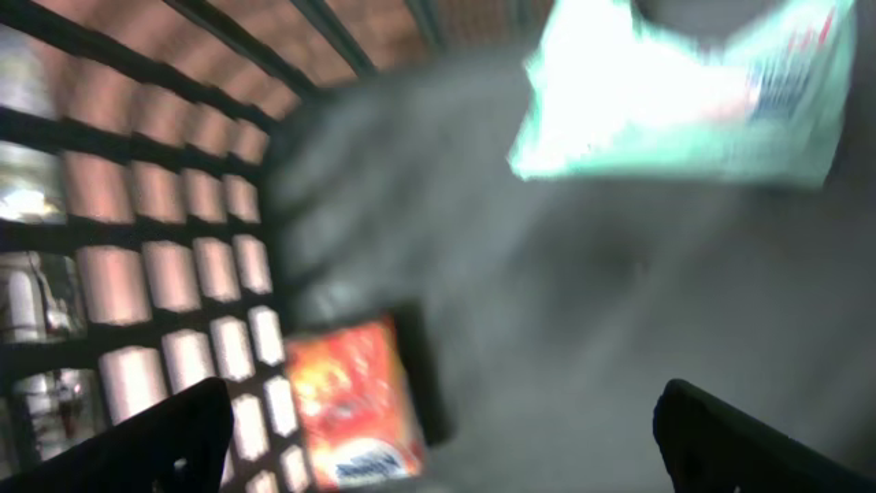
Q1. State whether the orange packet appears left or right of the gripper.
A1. Left.

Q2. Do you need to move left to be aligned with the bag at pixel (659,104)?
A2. No.

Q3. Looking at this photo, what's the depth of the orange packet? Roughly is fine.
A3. 20 cm.

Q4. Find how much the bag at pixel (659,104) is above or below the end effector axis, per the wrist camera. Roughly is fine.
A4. 5 cm up.

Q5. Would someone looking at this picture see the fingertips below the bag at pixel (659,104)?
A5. Yes.

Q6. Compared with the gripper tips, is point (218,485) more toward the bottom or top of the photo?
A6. Bottom.

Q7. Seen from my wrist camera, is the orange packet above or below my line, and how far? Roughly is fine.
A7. 9 cm down.

